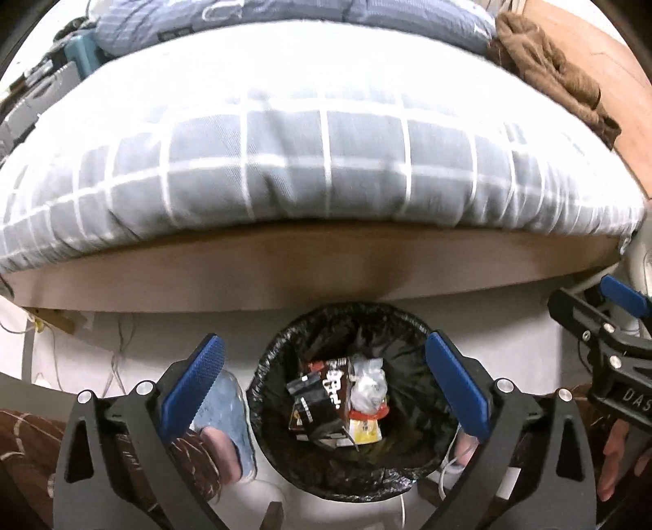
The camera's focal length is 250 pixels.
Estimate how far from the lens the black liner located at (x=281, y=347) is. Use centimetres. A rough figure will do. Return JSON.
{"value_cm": 31}

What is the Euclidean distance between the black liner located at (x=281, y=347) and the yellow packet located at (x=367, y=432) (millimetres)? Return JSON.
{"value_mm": 277}

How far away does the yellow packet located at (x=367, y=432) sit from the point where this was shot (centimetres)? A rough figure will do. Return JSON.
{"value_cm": 41}

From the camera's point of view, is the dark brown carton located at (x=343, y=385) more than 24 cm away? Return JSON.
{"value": true}

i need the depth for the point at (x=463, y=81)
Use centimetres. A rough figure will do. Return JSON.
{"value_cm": 16}

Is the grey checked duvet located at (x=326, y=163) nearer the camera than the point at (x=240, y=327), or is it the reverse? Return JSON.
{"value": "grey checked duvet located at (x=326, y=163)"}

